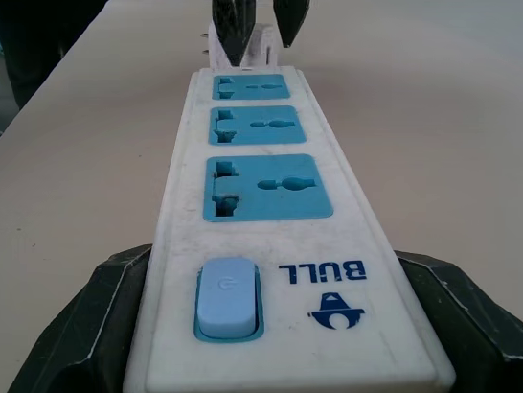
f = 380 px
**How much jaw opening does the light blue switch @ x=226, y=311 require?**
0.4in or so.

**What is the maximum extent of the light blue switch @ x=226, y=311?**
Estimated 0.6in.

